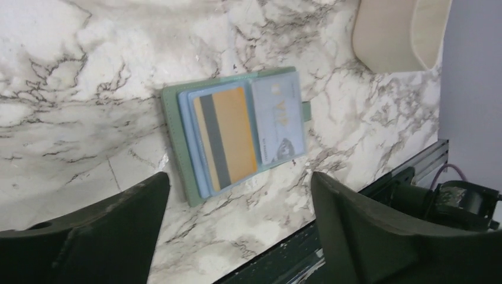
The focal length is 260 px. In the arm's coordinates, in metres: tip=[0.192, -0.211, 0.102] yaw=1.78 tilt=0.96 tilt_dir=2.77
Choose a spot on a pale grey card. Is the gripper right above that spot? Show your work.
Pale grey card: pixel (279, 118)
Spot straight below the gripper: (182, 159)
Error right in the image ≈ 0.103 m
Error up in the image ≈ 0.033 m
Image right, in the arm's axes = (cos(yaw), sin(yaw)) = (cos(1.78), sin(1.78)) = (-0.208, 0.978)
Image up, in the arm's axes = (-sin(yaw), cos(yaw)) = (-0.978, -0.208)
Move = error right · image right + error up · image up = 0.103 · (-0.208, 0.978) + 0.033 · (-0.978, -0.208) = (-0.054, 0.094) m
Goal = tip + move = (0.192, -0.211) + (-0.054, 0.094) = (0.138, -0.117) m
Length of the move = √((-0.054)² + 0.094²) = 0.108 m
Lined up (within 0.02 m)? 0.108 ≥ 0.02, so no
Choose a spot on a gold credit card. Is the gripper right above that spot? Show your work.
Gold credit card: pixel (228, 139)
Spot straight below the gripper: (182, 159)
Error right in the image ≈ 0.042 m
Error up in the image ≈ 0.015 m
Image right, in the arm's axes = (cos(yaw), sin(yaw)) = (cos(1.78), sin(1.78)) = (-0.208, 0.978)
Image up, in the arm's axes = (-sin(yaw), cos(yaw)) = (-0.978, -0.208)
Move = error right · image right + error up · image up = 0.042 · (-0.208, 0.978) + 0.015 · (-0.978, -0.208) = (-0.023, 0.038) m
Goal = tip + move = (0.192, -0.211) + (-0.023, 0.038) = (0.169, -0.173) m
Length of the move = √((-0.023)² + 0.038²) = 0.044 m
Lined up (within 0.02 m)? 0.044 ≥ 0.02, so no
